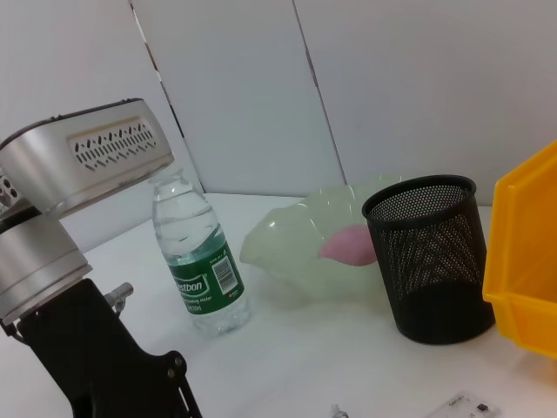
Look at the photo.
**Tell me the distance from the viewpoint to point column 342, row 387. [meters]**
0.377

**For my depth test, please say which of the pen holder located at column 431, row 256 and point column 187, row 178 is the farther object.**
point column 187, row 178

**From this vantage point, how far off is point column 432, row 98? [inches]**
22.6

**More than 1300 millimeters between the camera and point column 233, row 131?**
Nope.

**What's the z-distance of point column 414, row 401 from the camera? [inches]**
13.5

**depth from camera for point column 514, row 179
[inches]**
12.8

